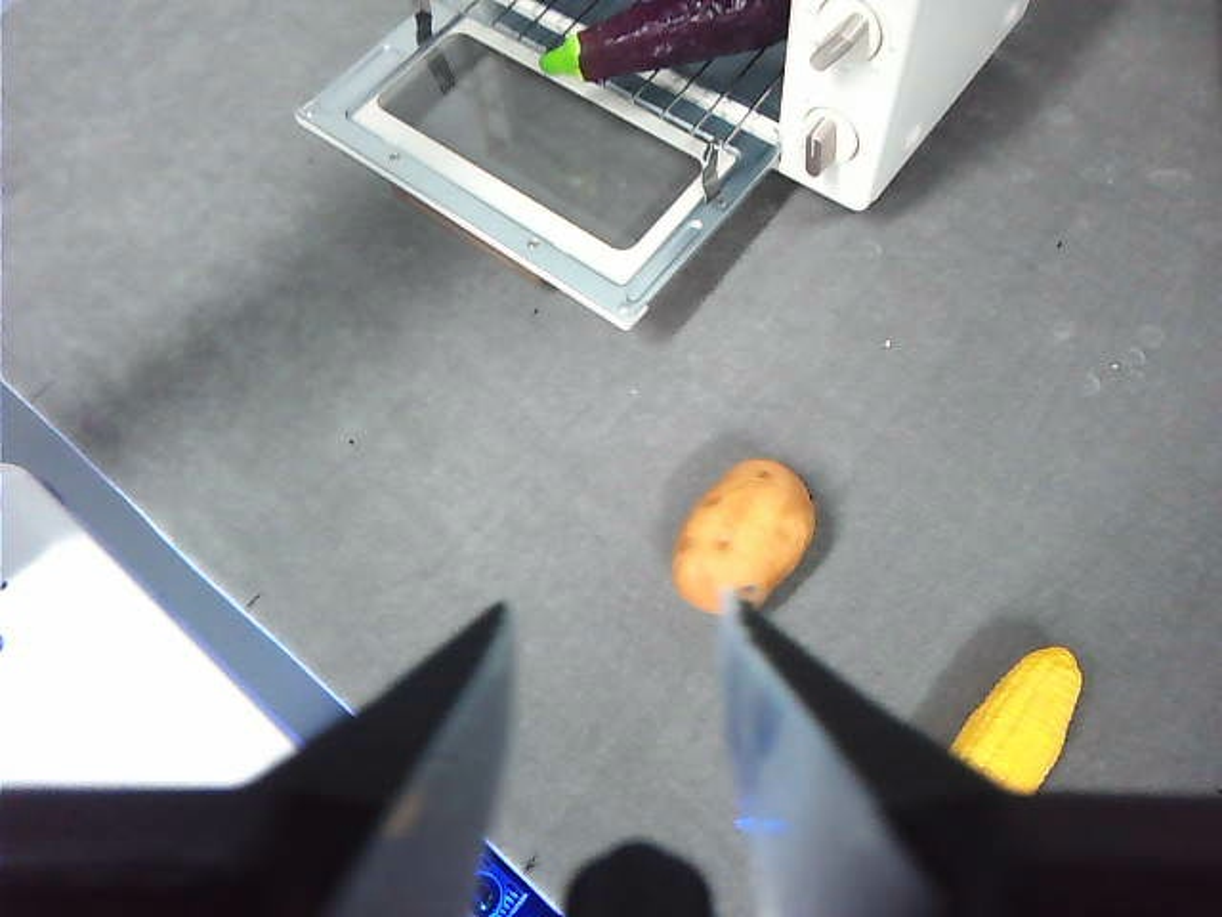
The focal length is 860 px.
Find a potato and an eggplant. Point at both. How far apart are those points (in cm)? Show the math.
Potato: pixel (749, 533), depth ≈ 43.7 cm
Eggplant: pixel (655, 33), depth ≈ 51.1 cm
Gap in the image plane ≈ 29.3 cm
Depth gap = 51.1 - 43.7 = 7.4 cm
Distance = √(gap in the image plane² + depth gap²) = √(29.3² + 7.4²) = 30.2 cm
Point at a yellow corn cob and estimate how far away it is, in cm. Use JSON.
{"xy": [1012, 736], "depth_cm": 40.6}
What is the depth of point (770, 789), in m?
0.105
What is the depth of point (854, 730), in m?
0.091
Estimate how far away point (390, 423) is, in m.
0.540
